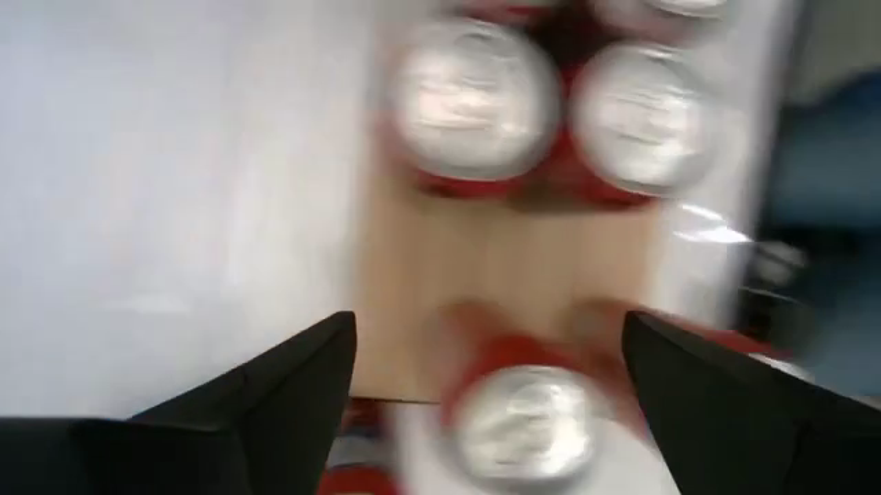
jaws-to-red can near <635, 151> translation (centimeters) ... right by 6.0, up by 3.4 and forward by 6.9
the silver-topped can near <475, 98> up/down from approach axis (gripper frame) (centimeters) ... up by 5.3
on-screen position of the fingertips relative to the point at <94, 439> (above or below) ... above
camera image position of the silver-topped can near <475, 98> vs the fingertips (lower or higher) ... higher
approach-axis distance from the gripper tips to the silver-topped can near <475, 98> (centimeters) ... 6.4
